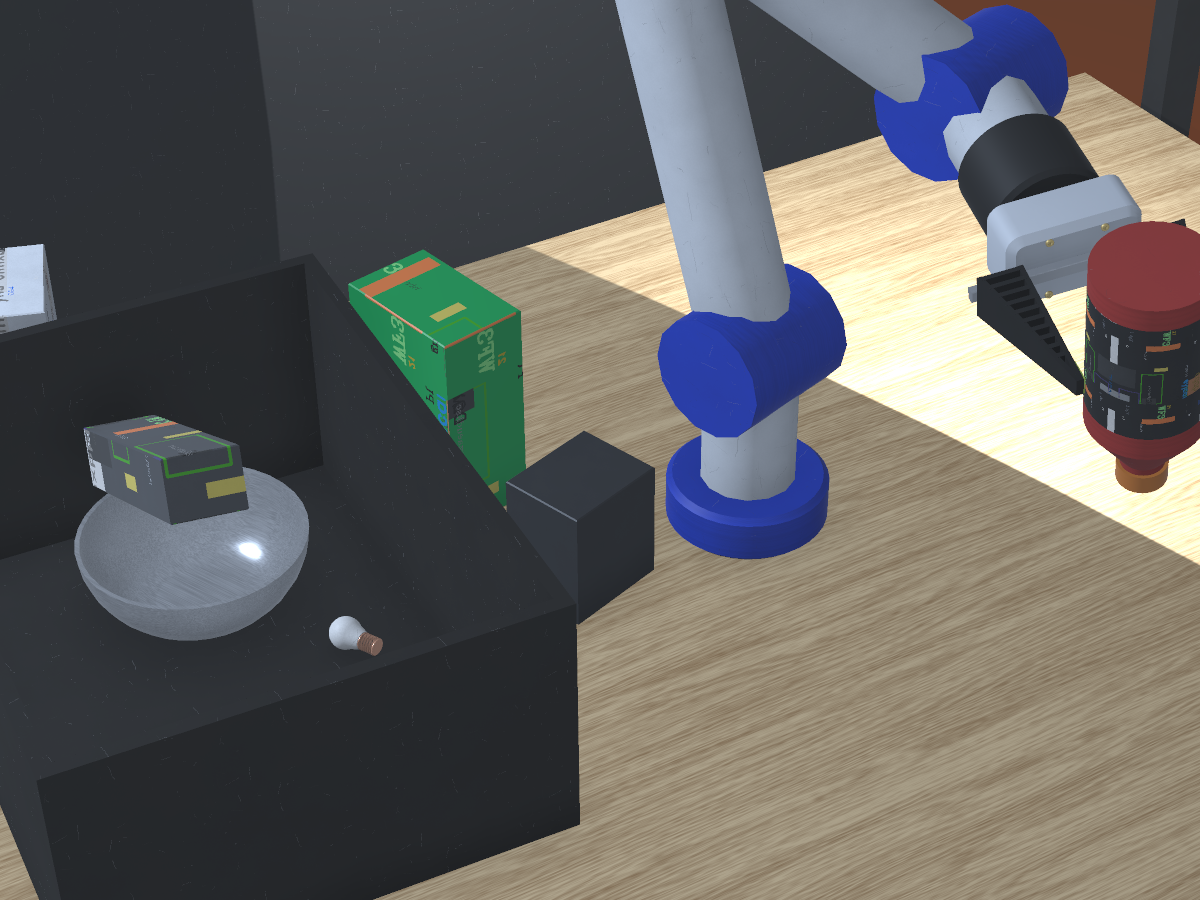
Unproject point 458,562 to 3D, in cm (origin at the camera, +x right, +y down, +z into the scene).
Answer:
(-8.6, 6.8, 145.2)

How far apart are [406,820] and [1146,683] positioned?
482 millimetres

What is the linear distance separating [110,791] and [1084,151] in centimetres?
112.5

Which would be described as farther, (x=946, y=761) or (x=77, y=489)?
(x=77, y=489)

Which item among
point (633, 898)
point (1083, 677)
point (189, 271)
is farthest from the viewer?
point (189, 271)

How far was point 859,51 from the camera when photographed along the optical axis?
1.47 meters

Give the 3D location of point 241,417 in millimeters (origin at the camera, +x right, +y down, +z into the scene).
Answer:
(-243, -22, 1628)

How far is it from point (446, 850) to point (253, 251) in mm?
872

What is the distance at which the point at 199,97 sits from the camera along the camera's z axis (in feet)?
6.56

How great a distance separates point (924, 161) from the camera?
150.5 centimetres

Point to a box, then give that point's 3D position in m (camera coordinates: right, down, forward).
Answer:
(588, 518), at (-0.007, 0.043, 1.506)

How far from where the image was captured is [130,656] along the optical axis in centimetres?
152.4

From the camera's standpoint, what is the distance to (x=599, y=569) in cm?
154.0

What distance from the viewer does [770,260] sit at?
151.5cm

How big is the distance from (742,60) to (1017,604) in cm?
87.0

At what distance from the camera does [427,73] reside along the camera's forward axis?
6.904ft

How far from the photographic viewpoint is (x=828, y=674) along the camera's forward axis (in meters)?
1.51

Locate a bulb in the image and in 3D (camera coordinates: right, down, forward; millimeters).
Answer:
(353, 636), at (-155, 118, 1513)

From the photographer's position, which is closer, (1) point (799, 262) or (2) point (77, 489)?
(2) point (77, 489)
